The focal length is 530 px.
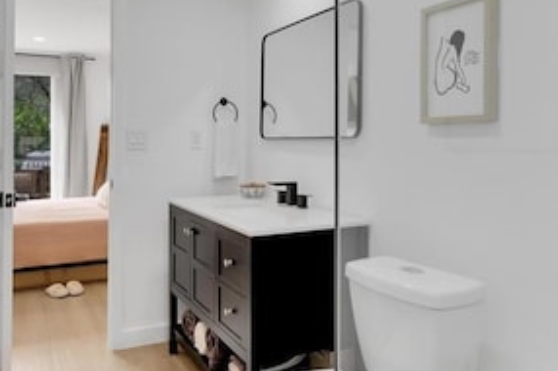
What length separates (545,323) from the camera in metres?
1.32

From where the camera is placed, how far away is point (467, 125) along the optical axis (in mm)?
1284

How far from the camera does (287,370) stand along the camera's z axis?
2323 mm

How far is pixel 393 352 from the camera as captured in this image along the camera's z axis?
135 cm

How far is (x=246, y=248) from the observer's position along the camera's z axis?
2.18m

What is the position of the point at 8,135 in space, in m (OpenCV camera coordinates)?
(-1.14, -0.21, 2.17)

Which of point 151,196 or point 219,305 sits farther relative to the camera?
point 151,196

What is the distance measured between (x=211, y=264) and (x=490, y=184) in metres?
1.54

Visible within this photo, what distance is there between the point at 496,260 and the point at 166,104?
2.31m

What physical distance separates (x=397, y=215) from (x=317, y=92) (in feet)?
4.59

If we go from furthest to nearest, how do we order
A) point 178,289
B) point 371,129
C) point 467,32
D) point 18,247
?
point 18,247
point 178,289
point 371,129
point 467,32

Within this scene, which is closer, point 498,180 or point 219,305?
point 498,180

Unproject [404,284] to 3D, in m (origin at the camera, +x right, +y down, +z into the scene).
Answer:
(0.30, 0.23, 1.33)

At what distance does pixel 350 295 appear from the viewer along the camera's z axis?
4.37 ft

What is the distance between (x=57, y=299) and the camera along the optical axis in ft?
13.1

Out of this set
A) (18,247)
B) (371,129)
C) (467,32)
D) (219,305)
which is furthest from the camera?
(18,247)

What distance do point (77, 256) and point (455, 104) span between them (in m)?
3.87

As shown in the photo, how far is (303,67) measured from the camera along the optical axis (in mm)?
2785

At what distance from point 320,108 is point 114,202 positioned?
1.35 meters

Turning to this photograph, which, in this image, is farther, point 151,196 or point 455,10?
point 151,196

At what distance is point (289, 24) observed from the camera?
288 centimetres

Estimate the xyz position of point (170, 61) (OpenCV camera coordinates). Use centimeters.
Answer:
(-67, -76, 315)

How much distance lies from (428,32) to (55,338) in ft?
9.44
